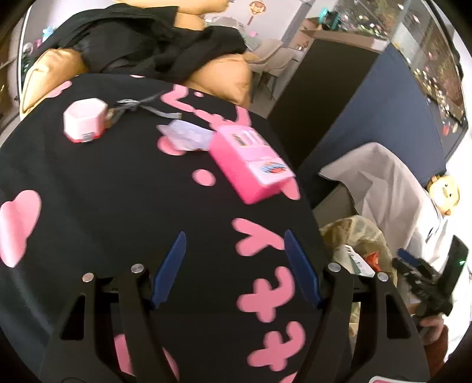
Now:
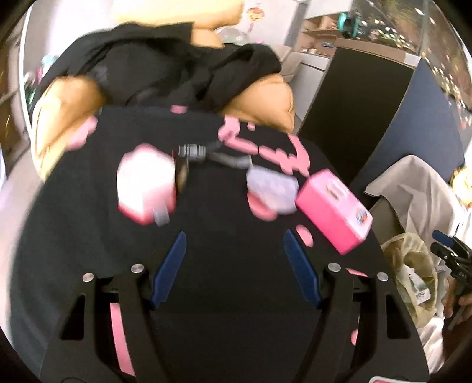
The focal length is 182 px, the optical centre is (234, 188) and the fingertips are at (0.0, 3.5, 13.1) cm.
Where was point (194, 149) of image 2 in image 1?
[129, 100]
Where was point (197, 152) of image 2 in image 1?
[130, 102]
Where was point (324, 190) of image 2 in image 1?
[230, 136]
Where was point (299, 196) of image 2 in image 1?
[211, 144]
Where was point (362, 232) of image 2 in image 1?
[266, 180]
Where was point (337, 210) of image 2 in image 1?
[238, 154]
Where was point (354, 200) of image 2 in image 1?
[269, 154]
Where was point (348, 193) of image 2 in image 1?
[262, 145]
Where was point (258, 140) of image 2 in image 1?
[199, 104]
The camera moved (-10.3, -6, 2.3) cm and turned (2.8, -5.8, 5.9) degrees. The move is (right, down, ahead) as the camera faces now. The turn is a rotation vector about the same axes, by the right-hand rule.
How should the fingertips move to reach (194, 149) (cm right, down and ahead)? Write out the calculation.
Match in image 1: (129, 100)
Lens distortion: too large to triangulate
Estimated depth ≈ 22.7 cm
Right of the camera ≈ -5.1 cm
Down from the camera ≈ -5.0 cm
From the fingertips = (right, down, depth) - fingertips = (-5.1, -5.0, 22.7) - (0.0, 3.5, 13.1) = (-5.1, -8.5, 9.6) cm
If I closed now, would that point be between the fingertips? no
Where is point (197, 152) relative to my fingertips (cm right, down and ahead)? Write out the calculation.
Match in image 1: (130, 102)
Lens distortion: too large to triangulate
Estimated depth ≈ 22.6 cm
Right of the camera = (x - centre x) × depth / focal length = (197 - 234) × 22.6 / 182 = -4.6 cm
Down from the camera = (y - centre y) × depth / focal length = (152 - 188) × 22.6 / 182 = -4.5 cm
From the fingertips = (right, down, depth) - fingertips = (-4.6, -4.5, 22.6) - (0.0, 3.5, 13.1) = (-4.6, -8.0, 9.5) cm
If I closed now, would that point be between the fingertips? no
